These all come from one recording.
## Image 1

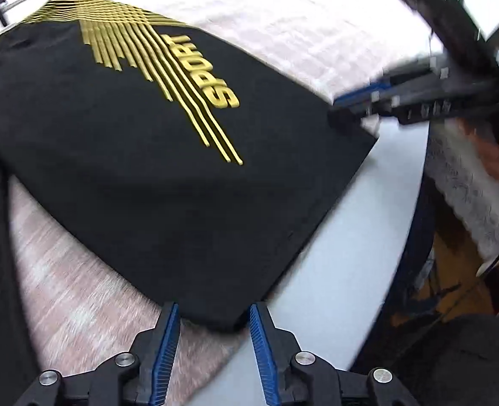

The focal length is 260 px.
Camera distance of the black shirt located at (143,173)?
6.5 in

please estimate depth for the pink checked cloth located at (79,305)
5.1 in

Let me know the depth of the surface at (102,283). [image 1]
5.4 in

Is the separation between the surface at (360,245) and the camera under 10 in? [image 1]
Yes

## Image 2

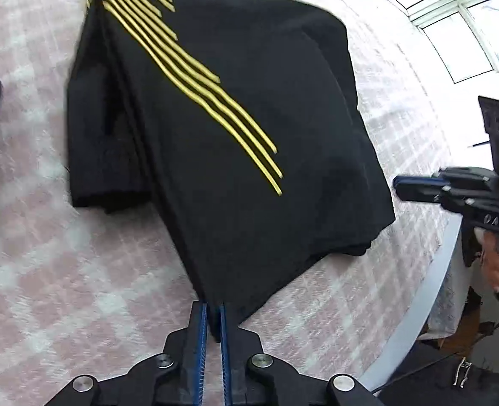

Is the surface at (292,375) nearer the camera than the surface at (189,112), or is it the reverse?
The surface at (292,375)

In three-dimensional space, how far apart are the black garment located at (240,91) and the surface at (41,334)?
7.3 in

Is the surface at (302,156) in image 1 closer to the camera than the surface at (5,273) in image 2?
No

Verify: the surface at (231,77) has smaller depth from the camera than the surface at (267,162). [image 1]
No

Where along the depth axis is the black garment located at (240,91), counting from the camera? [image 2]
6.2 in

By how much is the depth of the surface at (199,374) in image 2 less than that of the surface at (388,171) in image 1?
6.7 in

